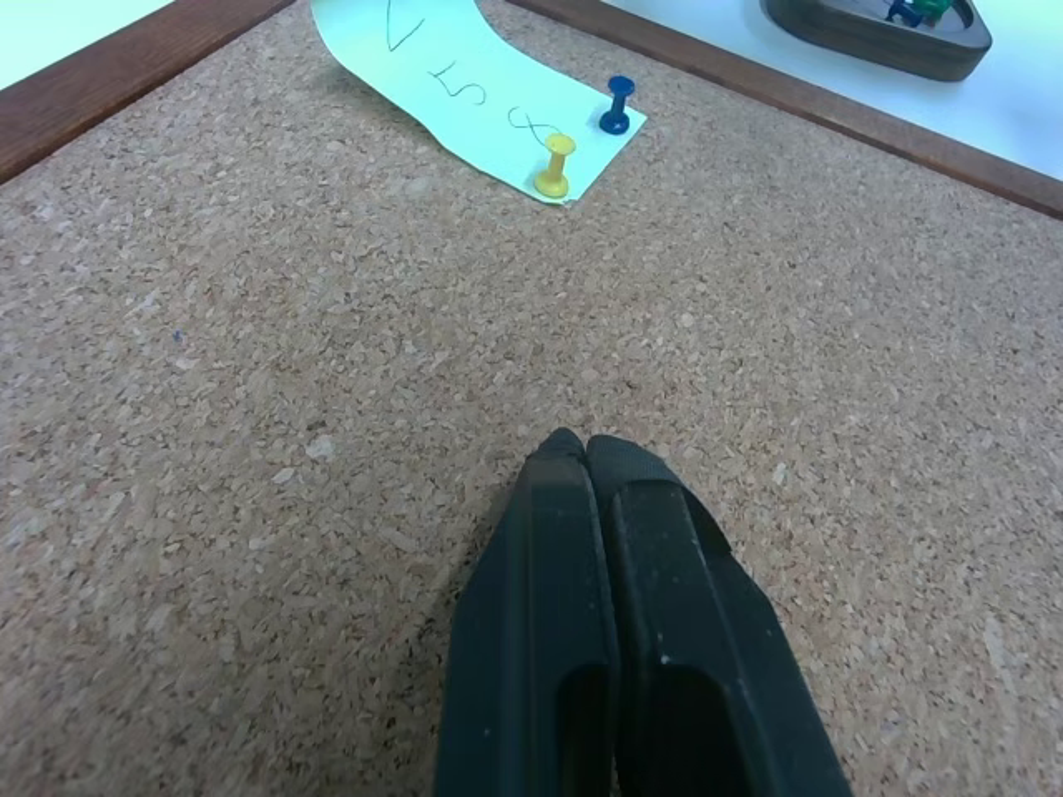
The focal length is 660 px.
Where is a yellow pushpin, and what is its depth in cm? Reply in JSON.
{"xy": [552, 181], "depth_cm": 14.5}
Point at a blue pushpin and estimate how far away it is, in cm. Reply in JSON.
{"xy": [615, 120], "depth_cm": 16.3}
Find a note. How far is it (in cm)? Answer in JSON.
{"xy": [434, 57], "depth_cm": 16.5}
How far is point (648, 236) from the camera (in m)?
0.14
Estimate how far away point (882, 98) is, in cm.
23.5
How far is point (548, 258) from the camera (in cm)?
13.4
